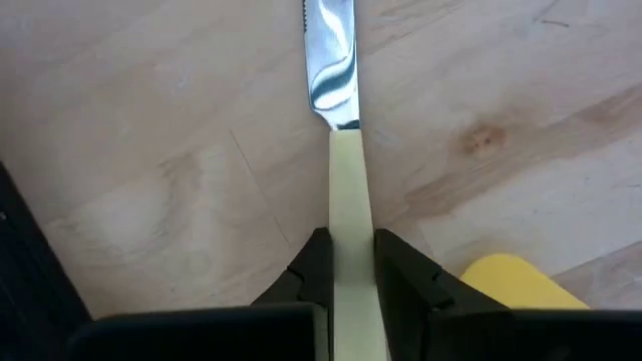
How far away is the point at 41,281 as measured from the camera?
0.12 metres

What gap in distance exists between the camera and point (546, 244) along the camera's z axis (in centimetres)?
10.8

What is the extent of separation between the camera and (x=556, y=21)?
3.89 inches

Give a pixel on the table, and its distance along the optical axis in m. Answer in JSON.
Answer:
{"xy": [150, 150], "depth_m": 0.119}

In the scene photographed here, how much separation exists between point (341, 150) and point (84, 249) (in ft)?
0.36

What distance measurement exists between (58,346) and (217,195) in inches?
3.58

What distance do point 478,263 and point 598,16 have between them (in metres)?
0.08

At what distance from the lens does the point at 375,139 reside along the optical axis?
110 mm

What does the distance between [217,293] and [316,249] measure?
5.7 cm

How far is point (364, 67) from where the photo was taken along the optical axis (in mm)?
107

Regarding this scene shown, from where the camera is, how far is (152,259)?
12.5 centimetres

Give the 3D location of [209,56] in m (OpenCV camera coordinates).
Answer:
(-0.040, -0.044, 0.112)

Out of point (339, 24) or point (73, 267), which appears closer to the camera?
point (339, 24)

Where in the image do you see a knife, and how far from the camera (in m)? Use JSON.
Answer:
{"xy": [339, 130], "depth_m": 0.105}

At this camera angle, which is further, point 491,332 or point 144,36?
point 144,36

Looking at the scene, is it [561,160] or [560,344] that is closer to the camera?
[560,344]

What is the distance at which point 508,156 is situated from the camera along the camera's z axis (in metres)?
0.11

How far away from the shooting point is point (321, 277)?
0.07m

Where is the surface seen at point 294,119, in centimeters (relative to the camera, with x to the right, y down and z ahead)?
(-1.0, -2.2, 11.2)
